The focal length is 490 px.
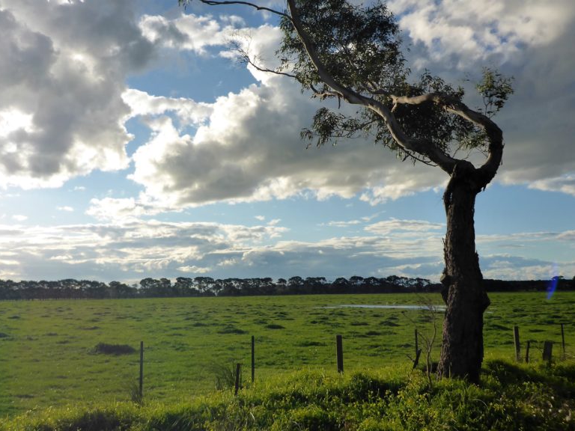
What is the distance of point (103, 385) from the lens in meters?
24.4

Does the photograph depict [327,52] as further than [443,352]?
Yes

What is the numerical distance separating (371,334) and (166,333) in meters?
19.1

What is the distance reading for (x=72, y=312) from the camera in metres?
73.5

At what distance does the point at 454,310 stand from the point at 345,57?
12276 mm

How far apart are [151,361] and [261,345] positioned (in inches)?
373

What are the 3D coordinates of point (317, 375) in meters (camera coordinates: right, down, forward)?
(0.89, 4.84, 14.80)

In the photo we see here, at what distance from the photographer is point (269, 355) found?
33445mm

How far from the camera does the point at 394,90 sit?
69.0 feet

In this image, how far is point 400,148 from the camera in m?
21.4

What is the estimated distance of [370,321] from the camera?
54.8 metres

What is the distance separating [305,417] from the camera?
432 inches

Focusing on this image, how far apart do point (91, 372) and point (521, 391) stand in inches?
942

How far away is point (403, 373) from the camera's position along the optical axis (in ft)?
47.4

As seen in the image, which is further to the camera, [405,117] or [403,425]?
[405,117]

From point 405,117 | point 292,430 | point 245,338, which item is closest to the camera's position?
point 292,430

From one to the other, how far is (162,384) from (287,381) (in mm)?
12307

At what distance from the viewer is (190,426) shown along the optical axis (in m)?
11.0

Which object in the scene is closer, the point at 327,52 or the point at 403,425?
the point at 403,425

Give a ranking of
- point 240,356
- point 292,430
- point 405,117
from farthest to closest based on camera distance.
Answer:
point 240,356
point 405,117
point 292,430

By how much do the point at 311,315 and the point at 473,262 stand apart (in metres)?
52.3

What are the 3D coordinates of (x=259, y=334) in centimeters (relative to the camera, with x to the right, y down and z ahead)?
(-260, 1097, 4475)

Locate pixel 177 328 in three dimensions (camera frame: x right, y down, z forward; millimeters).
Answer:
(-11205, 11572, 49457)
